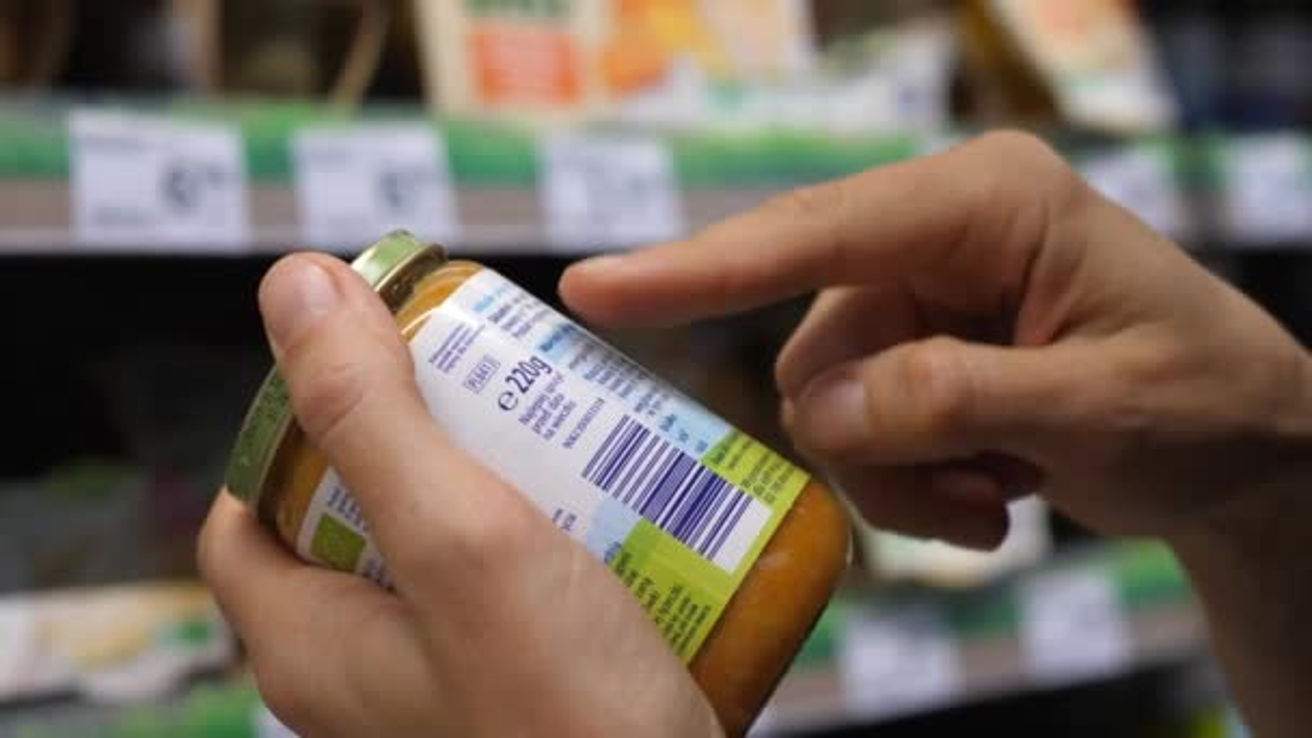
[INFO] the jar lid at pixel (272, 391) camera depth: 360 mm.
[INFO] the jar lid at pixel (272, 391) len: 56 mm.
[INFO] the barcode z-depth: 358 mm.
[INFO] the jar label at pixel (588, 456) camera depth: 353 mm.
